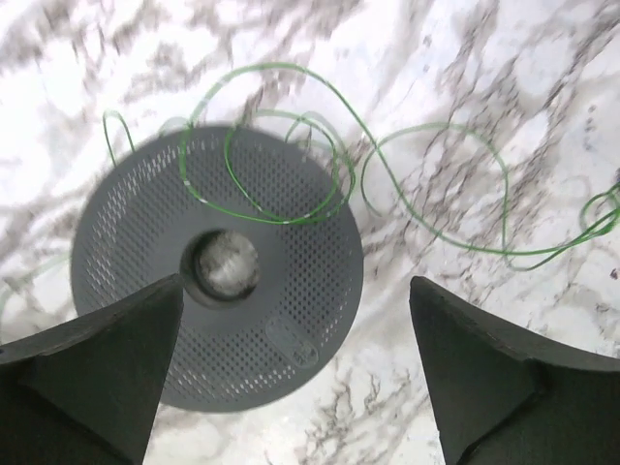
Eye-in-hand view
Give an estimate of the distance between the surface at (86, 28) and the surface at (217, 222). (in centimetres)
21.7 cm
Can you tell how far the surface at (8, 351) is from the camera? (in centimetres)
7.7 cm
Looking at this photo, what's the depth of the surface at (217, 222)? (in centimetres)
26.1 cm
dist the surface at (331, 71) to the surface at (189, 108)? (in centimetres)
12.8 cm
